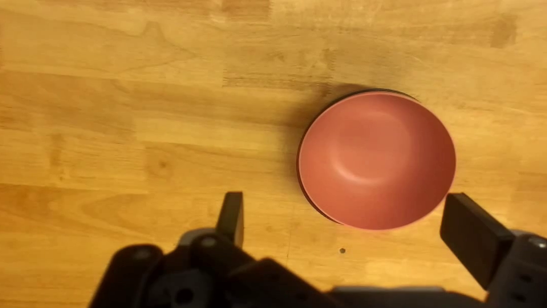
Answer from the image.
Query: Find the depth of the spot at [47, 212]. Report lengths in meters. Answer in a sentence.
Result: The range from the camera to the spot at [47, 212] is 0.527m.
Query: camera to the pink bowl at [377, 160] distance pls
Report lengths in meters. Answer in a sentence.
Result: From where the picture was taken, the pink bowl at [377, 160] is about 0.505m away.
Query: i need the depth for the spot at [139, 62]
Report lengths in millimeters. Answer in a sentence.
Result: The estimated depth of the spot at [139, 62] from the camera is 461mm.
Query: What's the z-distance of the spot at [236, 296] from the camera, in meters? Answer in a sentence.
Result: From the viewpoint of this photo, the spot at [236, 296] is 0.093m away.
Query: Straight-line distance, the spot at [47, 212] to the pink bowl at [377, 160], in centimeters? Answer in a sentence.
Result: The distance separating the spot at [47, 212] and the pink bowl at [377, 160] is roughly 47.1cm.
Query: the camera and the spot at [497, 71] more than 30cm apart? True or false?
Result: True.
